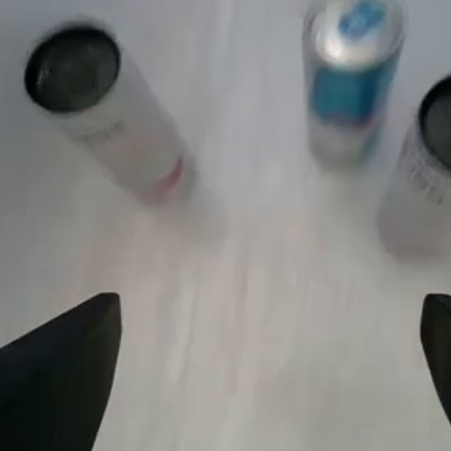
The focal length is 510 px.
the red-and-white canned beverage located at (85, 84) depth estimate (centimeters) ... 25.4
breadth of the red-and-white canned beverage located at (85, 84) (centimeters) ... 5.0
